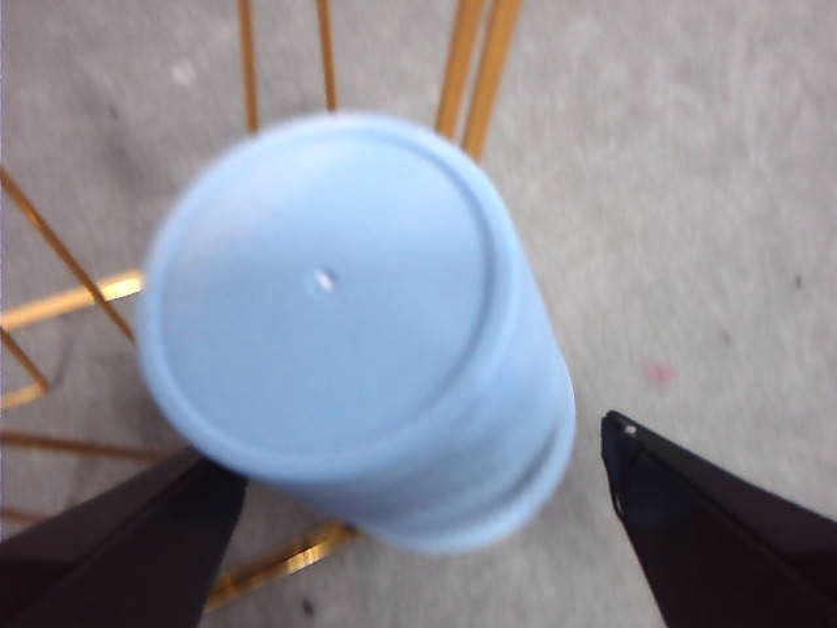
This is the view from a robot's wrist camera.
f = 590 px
Q: how far left-right is the pale blue cup relative to the hand
Use mm. Just the number. Count left as positive.
A: 11
Q: how much up/down does the arm need to go, in the gripper frame, to face the pale blue cup straight on
Use mm. Just the number. Count down as positive.
A: -42
